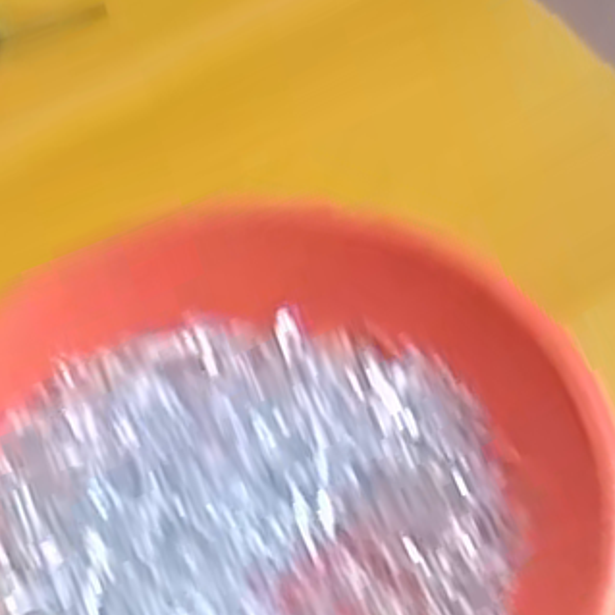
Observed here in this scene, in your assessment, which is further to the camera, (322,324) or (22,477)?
(322,324)

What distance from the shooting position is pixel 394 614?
1.189 feet

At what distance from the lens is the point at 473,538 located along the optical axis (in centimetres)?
37.1

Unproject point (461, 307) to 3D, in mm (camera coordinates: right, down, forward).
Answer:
(45, 0, 396)

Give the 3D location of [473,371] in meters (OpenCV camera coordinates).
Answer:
(0.048, 0.018, 0.394)

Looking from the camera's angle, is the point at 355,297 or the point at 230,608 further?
the point at 355,297

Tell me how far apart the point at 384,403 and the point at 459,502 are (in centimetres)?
3.6

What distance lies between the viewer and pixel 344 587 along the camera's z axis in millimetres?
368

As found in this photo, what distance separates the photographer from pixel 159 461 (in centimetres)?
37.9

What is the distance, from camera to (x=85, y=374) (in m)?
0.404

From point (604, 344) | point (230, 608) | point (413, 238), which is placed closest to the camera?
point (230, 608)

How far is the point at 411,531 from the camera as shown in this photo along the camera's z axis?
0.375 m

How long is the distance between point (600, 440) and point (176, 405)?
11.9 cm

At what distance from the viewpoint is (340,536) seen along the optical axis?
374 millimetres

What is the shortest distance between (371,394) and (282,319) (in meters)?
0.039

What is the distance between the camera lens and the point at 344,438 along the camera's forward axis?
0.387 m

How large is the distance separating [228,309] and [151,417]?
5.0 cm

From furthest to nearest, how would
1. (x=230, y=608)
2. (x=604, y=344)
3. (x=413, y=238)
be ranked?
(x=604, y=344), (x=413, y=238), (x=230, y=608)

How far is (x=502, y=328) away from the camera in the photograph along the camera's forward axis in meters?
0.389

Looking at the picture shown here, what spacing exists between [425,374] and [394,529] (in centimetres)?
4.9

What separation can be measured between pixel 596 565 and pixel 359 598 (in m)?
0.063

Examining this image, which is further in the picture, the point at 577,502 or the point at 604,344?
the point at 604,344

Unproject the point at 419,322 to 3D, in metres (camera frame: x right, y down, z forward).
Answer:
(0.033, 0.005, 0.403)
